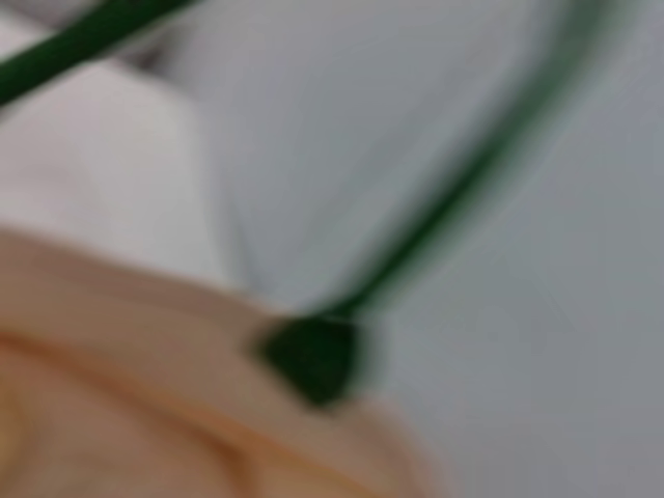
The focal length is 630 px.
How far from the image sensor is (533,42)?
42.8 cm

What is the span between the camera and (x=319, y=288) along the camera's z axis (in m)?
0.515

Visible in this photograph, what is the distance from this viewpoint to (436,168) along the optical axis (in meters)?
0.460

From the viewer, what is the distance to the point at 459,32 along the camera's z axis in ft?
1.543

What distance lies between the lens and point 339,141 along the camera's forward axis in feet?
1.767

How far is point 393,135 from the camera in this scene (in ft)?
1.621

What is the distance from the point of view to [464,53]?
0.462 m

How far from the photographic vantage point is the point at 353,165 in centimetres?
52.0

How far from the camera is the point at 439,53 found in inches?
18.88
